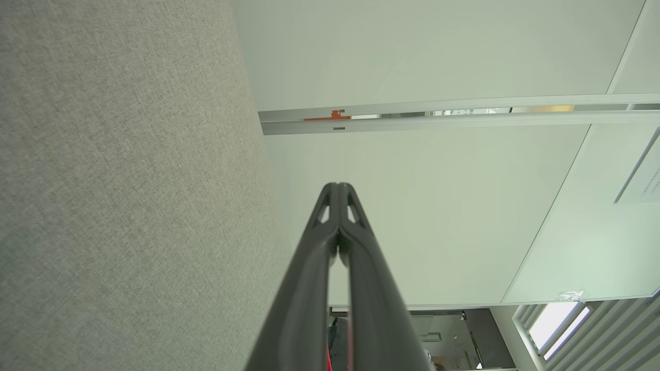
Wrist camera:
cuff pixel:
not in frame
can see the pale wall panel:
yes
